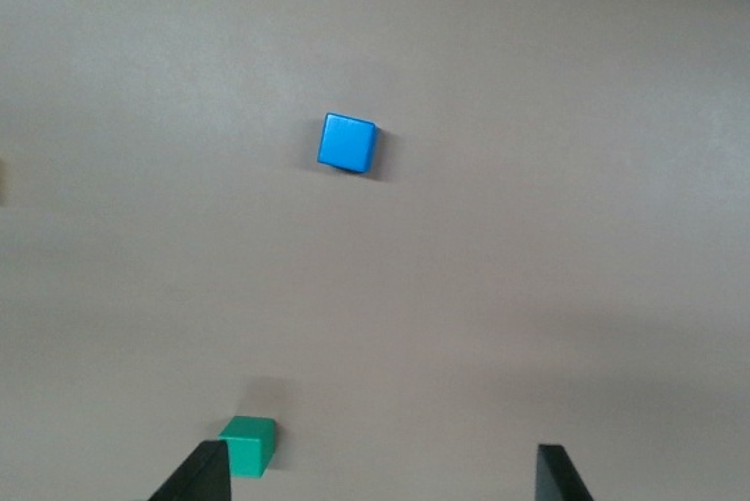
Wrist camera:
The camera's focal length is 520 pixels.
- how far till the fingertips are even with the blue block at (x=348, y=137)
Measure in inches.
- Around 14.7 in.
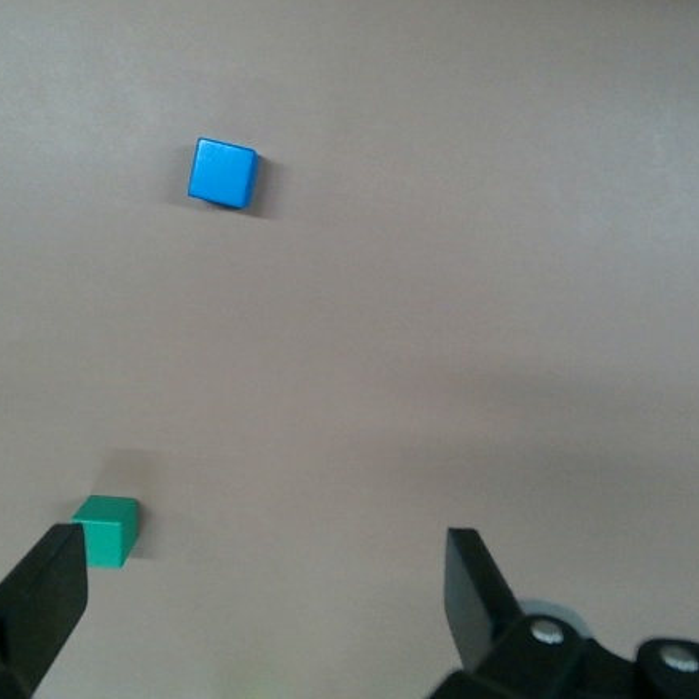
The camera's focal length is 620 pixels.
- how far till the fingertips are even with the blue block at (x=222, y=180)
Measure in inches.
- Around 14.7 in.
